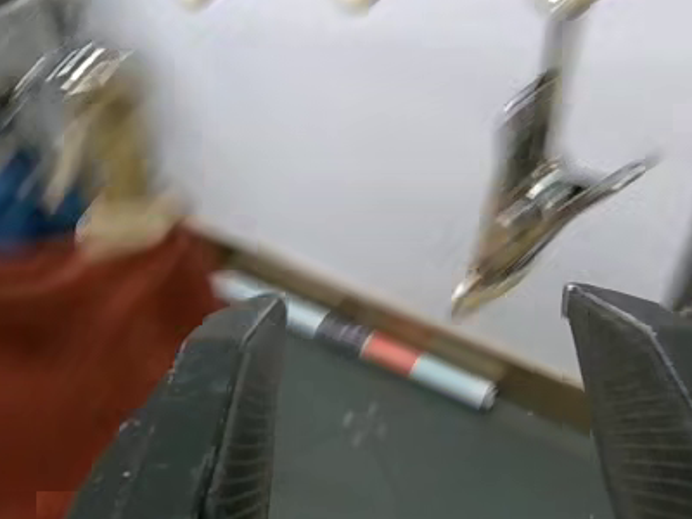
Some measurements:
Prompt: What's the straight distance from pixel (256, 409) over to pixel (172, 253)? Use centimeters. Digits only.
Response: 16.4

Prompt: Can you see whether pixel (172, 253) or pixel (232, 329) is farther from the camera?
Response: pixel (172, 253)

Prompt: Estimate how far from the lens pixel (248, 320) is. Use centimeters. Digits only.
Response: 8.7

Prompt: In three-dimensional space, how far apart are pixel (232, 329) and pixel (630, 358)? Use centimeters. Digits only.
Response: 4.8

